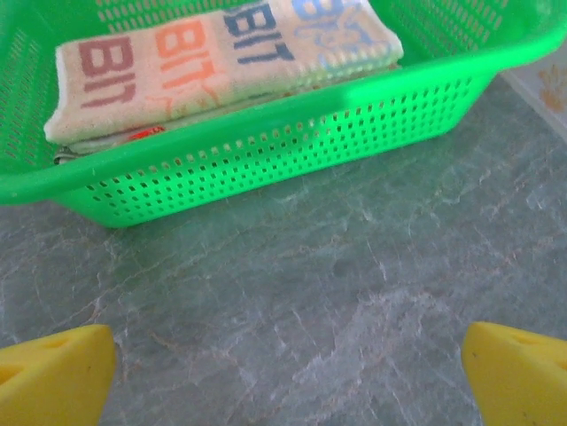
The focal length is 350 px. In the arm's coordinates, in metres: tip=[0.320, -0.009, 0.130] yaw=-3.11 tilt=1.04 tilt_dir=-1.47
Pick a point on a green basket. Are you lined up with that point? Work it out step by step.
Green basket: pixel (459, 42)
Going straight down, the gripper lands at: (314, 390)
Gap right in the image ≈ 0.126 m
Gap up in the image ≈ 0.235 m
Image right, in the arm's axes = (cos(yaw), sin(yaw)) = (cos(-3.11), sin(-3.11)) = (-1.000, -0.032)
Image up, in the arm's axes = (-sin(yaw), cos(yaw)) = (0.032, -1.000)
Move = gap right · image right + gap up · image up = 0.126 · (-1.000, -0.032) + 0.235 · (0.032, -1.000) = (-0.118, -0.239) m
Goal = tip + move = (0.320, -0.009) + (-0.118, -0.239) = (0.202, -0.248) m
Distance to move = √((-0.118)² + (-0.239)²) = 0.267 m
Lined up (within 0.02 m)? 0.267 ≥ 0.02, so no
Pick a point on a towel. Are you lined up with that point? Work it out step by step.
Towel: pixel (186, 67)
Going straight down, the gripper lands at: (314, 390)
Gap right in the image ≈ -0.086 m
Gap up in the image ≈ 0.219 m
Image right, in the arm's axes = (cos(yaw), sin(yaw)) = (cos(-3.11), sin(-3.11)) = (-1.000, -0.032)
Image up, in the arm's axes = (-sin(yaw), cos(yaw)) = (0.032, -1.000)
Move = gap right · image right + gap up · image up = -0.086 · (-1.000, -0.032) + 0.219 · (0.032, -1.000) = (0.093, -0.216) m
Goal = tip + move = (0.320, -0.009) + (0.093, -0.216) = (0.413, -0.225) m
Distance to move = √(0.093² + (-0.216)²) = 0.235 m
Lined up (within 0.02 m)? 0.235 ≥ 0.02, so no
